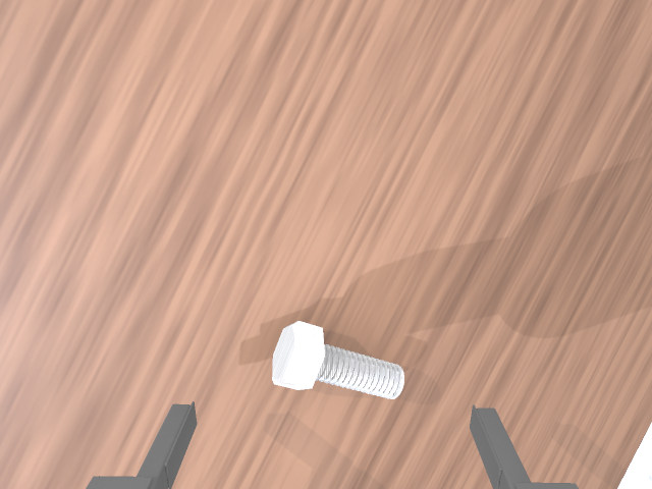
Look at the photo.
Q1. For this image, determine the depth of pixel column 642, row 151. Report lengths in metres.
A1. It's roughly 0.238 m from the lens.

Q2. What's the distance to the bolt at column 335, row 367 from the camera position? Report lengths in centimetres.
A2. Its depth is about 18.2 cm.

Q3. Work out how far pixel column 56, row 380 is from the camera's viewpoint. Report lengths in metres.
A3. I'd estimate 0.169 m.

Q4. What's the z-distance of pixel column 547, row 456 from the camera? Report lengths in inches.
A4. It's roughly 10.0 in from the lens.

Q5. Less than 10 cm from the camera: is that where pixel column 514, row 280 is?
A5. no

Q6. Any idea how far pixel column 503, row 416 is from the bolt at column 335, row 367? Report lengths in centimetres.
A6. Estimated: 11.7 cm.

